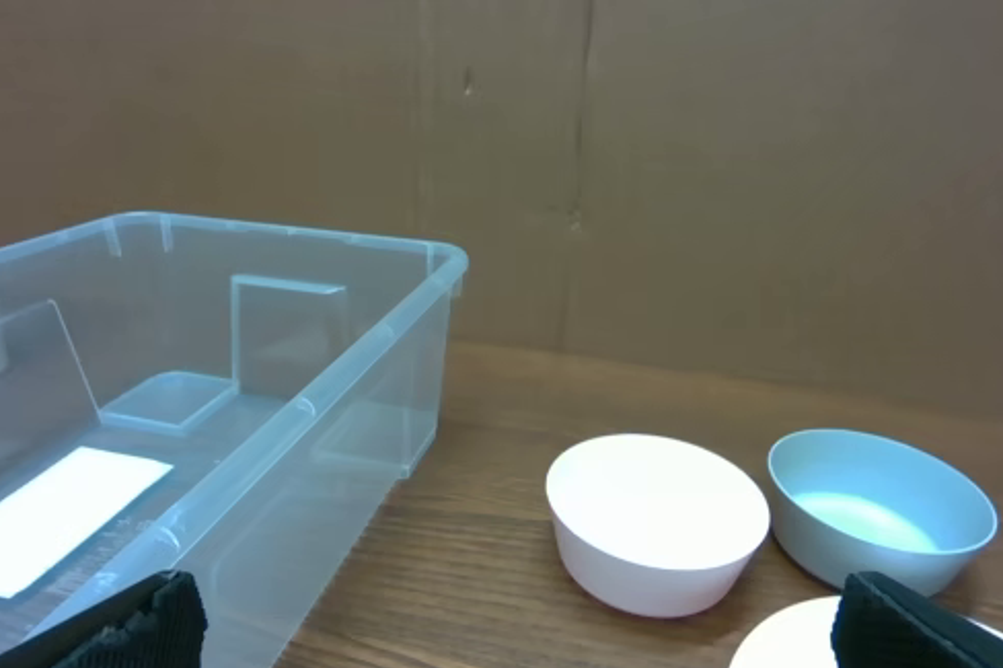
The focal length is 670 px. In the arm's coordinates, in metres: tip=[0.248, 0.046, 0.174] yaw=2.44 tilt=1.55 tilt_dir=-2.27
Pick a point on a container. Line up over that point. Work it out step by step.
Container: at (660, 510)
Going straight down, the gripper lands: below the picture
Error right in the picture ~ 0.103 m
Error up in the picture ~ 0.267 m
Picture right, in the arm's axes = (cos(yaw), sin(yaw)) = (cos(2.44), sin(2.44)) = (-0.764, 0.645)
Picture up, in the arm's axes = (-sin(yaw), cos(yaw)) = (-0.645, -0.764)
Move = error right * picture right + error up * picture up = 0.103 * (-0.764, 0.645) + 0.267 * (-0.645, -0.764) = (-0.251, -0.138) m
New position = tip + move = (0.248, 0.046) + (-0.251, -0.138) = (-0.003, -0.092) m
Distance to move = sqrt((-0.251)**2 + (-0.138)**2) = 0.286 m
Lined up to begin with (within 0.02 m)? 0.286 >= 0.02, so no
